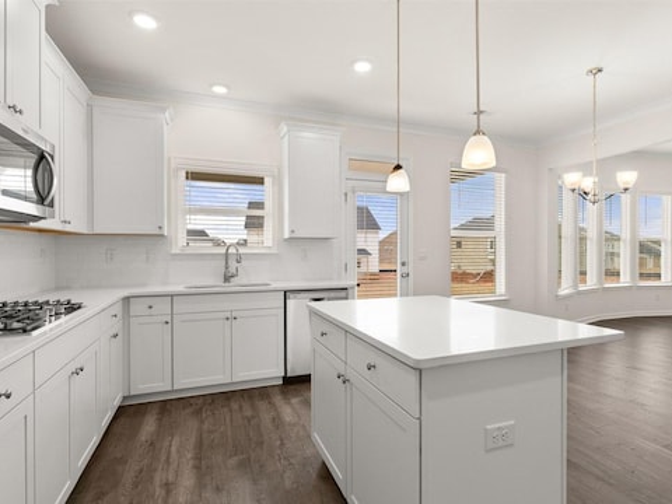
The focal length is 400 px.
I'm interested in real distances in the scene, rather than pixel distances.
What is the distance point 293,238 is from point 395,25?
222 cm

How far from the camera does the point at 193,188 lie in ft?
13.3

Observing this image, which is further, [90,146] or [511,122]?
[511,122]

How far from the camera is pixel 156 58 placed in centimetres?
331

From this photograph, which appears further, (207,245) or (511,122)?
(511,122)

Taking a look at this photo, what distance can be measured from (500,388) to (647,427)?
2.16 metres

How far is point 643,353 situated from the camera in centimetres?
453

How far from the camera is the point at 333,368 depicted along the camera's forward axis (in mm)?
2041

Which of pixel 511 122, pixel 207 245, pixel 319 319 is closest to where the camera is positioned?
pixel 319 319

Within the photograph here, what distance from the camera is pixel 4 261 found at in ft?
8.95

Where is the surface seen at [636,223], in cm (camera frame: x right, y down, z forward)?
(543, -52, 687)

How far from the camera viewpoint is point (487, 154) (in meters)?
1.98

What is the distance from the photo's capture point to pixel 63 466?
1.89m

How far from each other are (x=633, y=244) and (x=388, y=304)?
675cm

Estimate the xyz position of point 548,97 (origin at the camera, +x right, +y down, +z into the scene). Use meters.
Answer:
(2.22, -1.61, 4.02)

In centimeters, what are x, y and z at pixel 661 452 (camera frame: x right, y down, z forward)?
(198, 122, 231)

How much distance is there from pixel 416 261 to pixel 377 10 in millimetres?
2957

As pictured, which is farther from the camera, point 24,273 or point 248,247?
point 248,247

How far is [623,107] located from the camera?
421 cm

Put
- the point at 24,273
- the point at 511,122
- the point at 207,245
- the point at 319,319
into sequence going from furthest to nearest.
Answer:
the point at 511,122 > the point at 207,245 > the point at 24,273 > the point at 319,319

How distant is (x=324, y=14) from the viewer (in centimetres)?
268

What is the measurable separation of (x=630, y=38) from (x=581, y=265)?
14.6 ft

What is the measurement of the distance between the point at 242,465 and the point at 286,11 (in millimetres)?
2878
